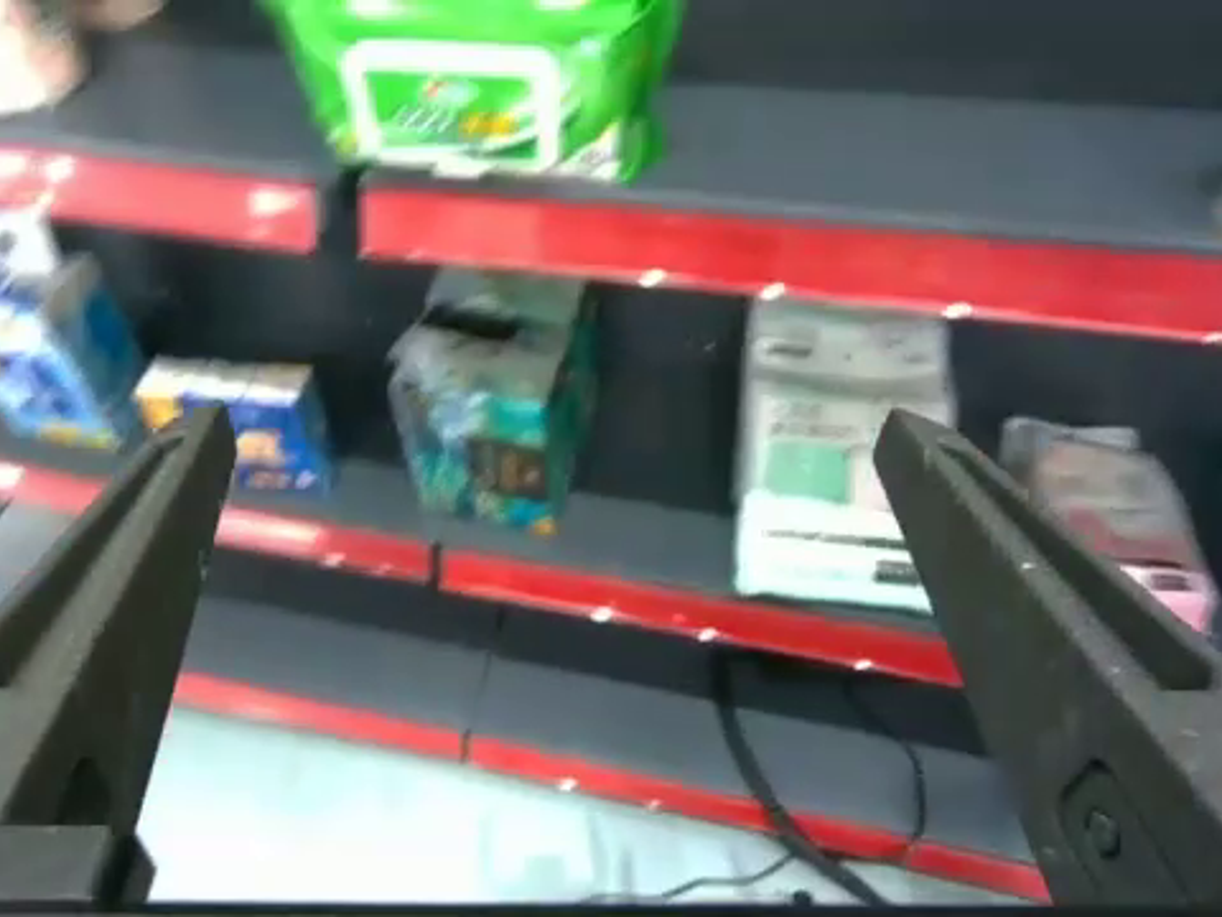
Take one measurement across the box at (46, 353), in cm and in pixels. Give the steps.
True size ≈ 18.9 cm
Endpoints: (1, 271), (98, 447)
Size in pixels = √((98 - 1)² + (447 - 271)²) = 201 px
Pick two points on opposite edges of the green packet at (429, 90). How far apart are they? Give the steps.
True size ≈ 18.5 cm
Endpoints: (306, 90), (653, 90)
Size in pixels = 653 - 306 = 347 px
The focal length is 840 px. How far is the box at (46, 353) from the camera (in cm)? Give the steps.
Distance = focal length × true size / size in pixels = 840 × 18.9 / 201 = 79.0 cm
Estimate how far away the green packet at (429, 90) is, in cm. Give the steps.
Distance = focal length × true size / size in pixels = 840 × 18.5 / 347 = 44.8 cm
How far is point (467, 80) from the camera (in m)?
0.419
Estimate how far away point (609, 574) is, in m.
0.745
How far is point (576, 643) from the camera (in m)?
1.081
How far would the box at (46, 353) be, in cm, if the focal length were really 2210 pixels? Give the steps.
Distance = focal length × true size / size in pixels = 2210 × 18.9 / 201 = 207.8 cm
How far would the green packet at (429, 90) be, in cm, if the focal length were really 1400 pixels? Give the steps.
Distance = focal length × true size / size in pixels = 1400 × 18.5 / 347 = 74.6 cm
